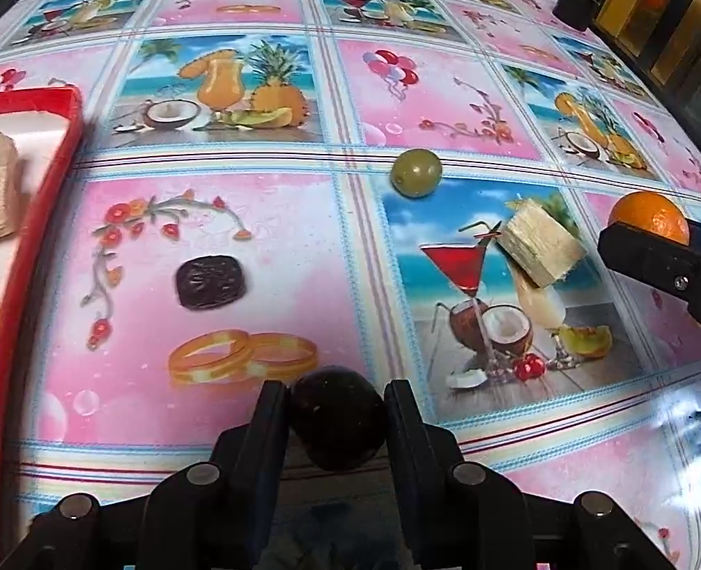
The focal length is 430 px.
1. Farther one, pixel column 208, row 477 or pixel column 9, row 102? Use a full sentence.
In terms of distance to the camera, between pixel column 208, row 477 and pixel column 9, row 102 the larger belongs to pixel column 9, row 102.
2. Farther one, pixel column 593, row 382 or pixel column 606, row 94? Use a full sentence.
In terms of distance to the camera, between pixel column 593, row 382 and pixel column 606, row 94 the larger belongs to pixel column 606, row 94.
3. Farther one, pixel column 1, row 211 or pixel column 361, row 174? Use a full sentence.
In terms of distance to the camera, between pixel column 1, row 211 and pixel column 361, row 174 the larger belongs to pixel column 361, row 174.
